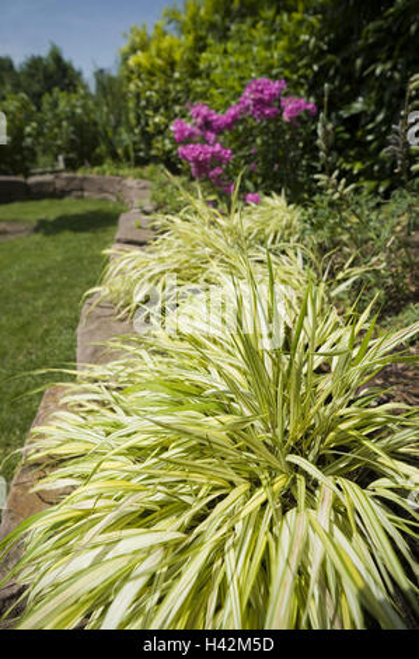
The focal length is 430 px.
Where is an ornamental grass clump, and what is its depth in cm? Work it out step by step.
Location: (210, 251)
Opposite edges: (93, 290), (300, 229)
Apparent span = √((300 - 93)² + (290 - 229)²) = 216 px
Actual span ≈ 65.2 cm
Distance = focal length · actual span / apparent span = 430 · 65.2 / 216 = 129.8 cm
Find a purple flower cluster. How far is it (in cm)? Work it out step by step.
Location: (217, 124)
Opposite edges: (187, 160), (285, 89)
Apparent span = √((285 - 187)² + (160 - 89)²) = 121 px
Actual span ≈ 44.0 cm
Distance = focal length · actual span / apparent span = 430 · 44.0 / 121 = 156.4 cm
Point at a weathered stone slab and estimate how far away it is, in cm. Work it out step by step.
Location: (98, 333)
Opposite edges: (81, 369), (108, 304)
Apparent span = √((108 - 81)² + (369 - 304)²) = 70 px
Actual span ≈ 19.5 cm
Distance = focal length · actual span / apparent span = 430 · 19.5 / 70 = 119.8 cm
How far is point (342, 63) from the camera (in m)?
1.674
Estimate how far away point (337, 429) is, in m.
0.730
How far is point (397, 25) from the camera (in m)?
1.453
